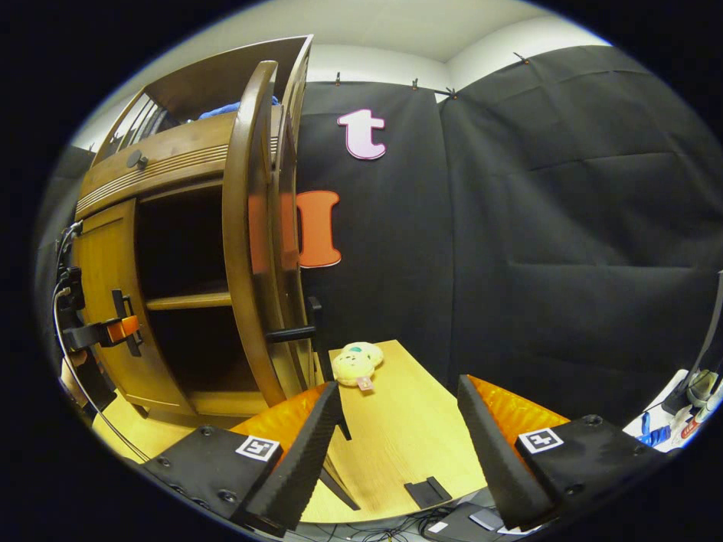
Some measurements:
Which is nearer to us in this shot, pixel 469,167 or the worktop at 397,449?
worktop at 397,449
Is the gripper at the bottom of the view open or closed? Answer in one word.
Open
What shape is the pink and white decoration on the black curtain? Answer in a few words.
A lowercase letter t
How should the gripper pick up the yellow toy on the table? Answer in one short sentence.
Close the fingers gently around its soft body and lift it straight up.
Work out which of pixel 526,393 and pixel 390,184 is closer to the camera.
pixel 526,393
For this image, determine the depth of pixel 583,293. [m] Just the number.
0.480
